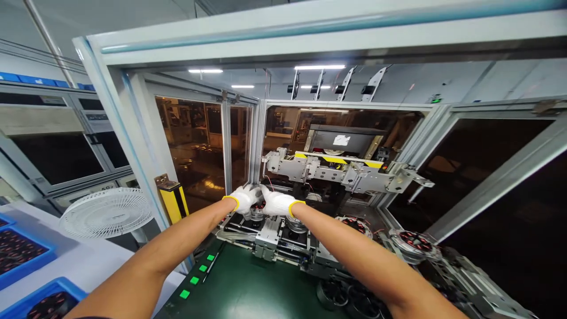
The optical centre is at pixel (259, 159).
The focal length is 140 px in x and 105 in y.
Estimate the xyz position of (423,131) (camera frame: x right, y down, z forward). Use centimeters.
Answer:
(86.8, -19.8, 73.3)

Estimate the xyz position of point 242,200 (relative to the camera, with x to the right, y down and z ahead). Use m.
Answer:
(-0.053, 0.162, 0.415)

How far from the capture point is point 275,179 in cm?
102.8

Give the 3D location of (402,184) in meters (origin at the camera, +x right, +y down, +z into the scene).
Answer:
(0.516, 0.119, 0.500)

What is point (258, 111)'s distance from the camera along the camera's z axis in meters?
0.899

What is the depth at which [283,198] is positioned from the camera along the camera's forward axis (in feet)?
1.296

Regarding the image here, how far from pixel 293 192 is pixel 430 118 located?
0.846m

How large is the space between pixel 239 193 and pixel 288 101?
825mm

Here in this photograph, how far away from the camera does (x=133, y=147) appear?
26.7 centimetres

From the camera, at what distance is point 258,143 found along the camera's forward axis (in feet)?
3.417

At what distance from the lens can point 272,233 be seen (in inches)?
15.44

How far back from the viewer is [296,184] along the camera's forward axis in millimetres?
703

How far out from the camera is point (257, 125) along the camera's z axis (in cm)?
95.3

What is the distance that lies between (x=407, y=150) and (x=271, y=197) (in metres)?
0.963

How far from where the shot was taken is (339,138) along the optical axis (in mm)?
542

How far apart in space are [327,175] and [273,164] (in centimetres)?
23.6
